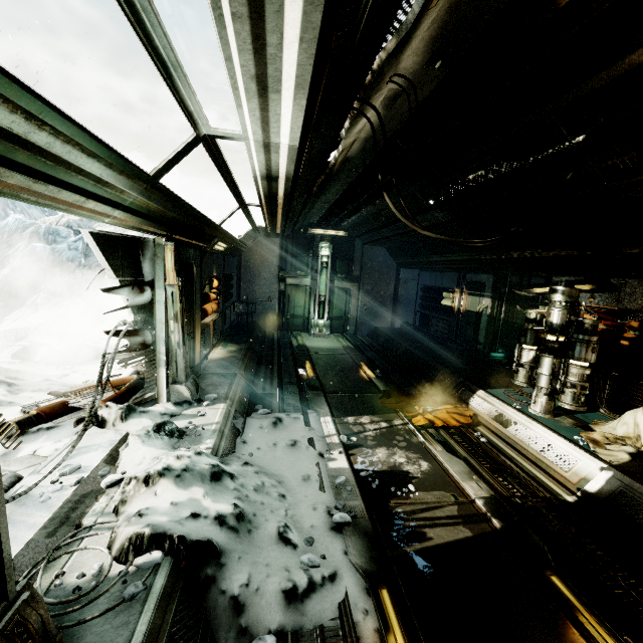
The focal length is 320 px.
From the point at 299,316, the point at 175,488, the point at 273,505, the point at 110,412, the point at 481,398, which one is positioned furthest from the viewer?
the point at 299,316

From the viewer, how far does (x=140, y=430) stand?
441 centimetres

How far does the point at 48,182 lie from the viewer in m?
2.12

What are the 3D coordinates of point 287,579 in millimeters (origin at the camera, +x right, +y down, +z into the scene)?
(-291, 2229, 2781)

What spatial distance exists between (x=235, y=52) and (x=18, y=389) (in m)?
6.85

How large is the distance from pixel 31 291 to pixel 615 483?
792 inches

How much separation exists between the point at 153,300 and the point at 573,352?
23.4 ft

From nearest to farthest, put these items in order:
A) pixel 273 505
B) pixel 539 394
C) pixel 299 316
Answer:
1. pixel 273 505
2. pixel 539 394
3. pixel 299 316

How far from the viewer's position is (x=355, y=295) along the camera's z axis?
14.5 m

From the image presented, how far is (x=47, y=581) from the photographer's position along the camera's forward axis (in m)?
2.36

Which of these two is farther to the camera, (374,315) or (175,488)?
(374,315)

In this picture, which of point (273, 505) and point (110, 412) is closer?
point (273, 505)

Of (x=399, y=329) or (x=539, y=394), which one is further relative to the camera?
(x=399, y=329)

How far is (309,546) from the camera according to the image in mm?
3230

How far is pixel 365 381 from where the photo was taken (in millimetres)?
8570

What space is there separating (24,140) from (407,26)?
98.6 inches

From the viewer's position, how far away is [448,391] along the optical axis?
7.92 metres

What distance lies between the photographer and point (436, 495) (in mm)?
4258

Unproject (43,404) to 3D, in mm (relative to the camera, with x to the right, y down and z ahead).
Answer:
(-4681, 1397, 5418)

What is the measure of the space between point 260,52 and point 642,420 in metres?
6.98

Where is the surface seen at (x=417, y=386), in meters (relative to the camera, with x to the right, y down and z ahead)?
(2.53, 1.71, 8.47)

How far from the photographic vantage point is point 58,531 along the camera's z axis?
109 inches

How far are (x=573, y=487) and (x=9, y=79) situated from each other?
22.2 ft
